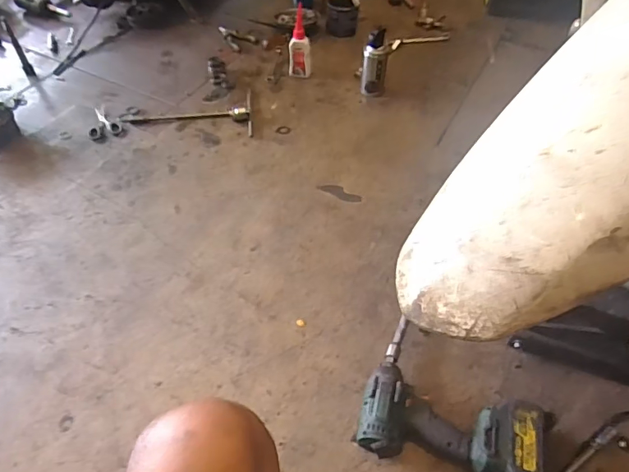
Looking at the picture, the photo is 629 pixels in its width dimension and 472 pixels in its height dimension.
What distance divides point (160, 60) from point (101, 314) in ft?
2.90

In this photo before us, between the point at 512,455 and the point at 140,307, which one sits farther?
the point at 140,307

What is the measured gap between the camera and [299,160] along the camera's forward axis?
111.7 cm

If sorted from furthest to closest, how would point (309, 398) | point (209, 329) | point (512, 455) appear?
point (209, 329)
point (309, 398)
point (512, 455)

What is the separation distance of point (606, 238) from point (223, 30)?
1530 mm

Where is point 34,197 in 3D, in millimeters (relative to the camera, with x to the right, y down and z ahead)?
(-611, -83, 1011)

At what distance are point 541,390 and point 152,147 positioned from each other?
97.7 centimetres

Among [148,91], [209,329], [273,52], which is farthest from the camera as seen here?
[273,52]

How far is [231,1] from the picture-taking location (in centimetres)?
164.0

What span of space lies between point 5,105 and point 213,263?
71.2cm

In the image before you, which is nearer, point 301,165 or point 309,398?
point 309,398

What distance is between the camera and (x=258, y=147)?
1146 millimetres

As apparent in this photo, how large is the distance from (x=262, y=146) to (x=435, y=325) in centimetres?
97.1

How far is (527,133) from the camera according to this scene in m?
0.24

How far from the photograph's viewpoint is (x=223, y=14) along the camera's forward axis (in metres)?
1.58

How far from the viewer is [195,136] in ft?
3.84

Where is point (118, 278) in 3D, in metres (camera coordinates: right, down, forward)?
(-0.375, 0.081, 0.885)

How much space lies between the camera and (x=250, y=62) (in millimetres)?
1396

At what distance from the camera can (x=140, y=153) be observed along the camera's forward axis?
1119 mm

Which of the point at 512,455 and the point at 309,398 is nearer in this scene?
the point at 512,455

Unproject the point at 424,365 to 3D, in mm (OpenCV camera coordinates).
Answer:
(187, 218, 781)

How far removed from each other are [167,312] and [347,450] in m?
0.39

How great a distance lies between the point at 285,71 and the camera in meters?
1.38
